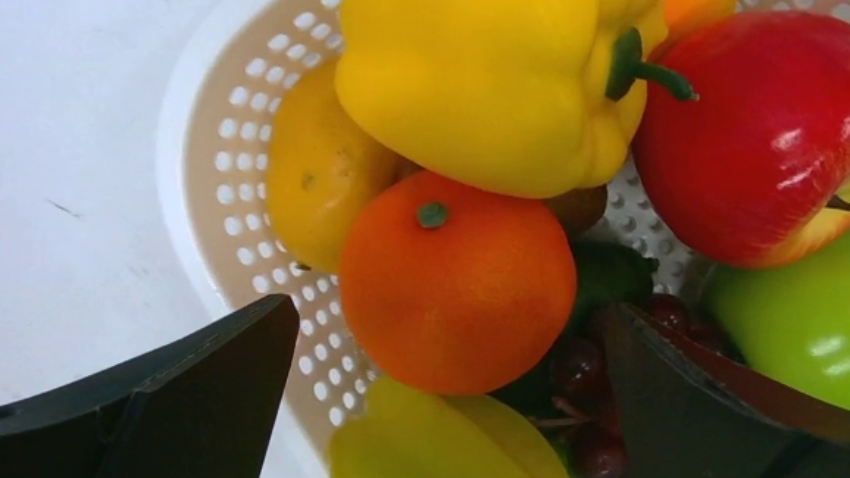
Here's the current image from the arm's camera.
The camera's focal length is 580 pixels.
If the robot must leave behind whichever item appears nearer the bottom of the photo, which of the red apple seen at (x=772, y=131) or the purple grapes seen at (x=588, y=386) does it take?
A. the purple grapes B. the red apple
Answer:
B
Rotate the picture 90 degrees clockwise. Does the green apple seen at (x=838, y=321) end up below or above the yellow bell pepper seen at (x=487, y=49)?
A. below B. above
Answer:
A
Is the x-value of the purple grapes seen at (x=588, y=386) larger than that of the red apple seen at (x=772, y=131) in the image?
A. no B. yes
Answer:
A
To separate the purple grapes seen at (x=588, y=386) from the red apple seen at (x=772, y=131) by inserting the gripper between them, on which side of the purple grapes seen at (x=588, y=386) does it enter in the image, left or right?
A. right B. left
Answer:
A
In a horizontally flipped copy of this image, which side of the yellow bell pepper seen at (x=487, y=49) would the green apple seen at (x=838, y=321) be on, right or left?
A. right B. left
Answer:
B
